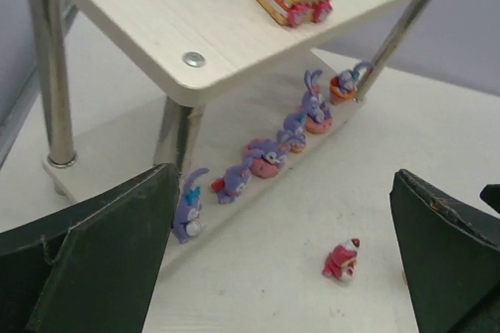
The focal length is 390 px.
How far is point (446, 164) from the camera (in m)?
0.809
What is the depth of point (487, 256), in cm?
7.4
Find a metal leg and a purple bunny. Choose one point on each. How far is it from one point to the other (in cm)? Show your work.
Metal leg: pixel (45, 9), depth ~ 29.8 cm
Purple bunny: pixel (186, 226), depth ~ 41.9 cm
Difference across the image ~ 21.0 cm
Depth difference = 41.9 - 29.8 = 12.1 cm
Total distance = sqrt(difference across the image**2 + depth difference**2) = sqrt(21.0**2 + 12.1**2) = 24.2 cm
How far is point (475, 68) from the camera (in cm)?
101.6
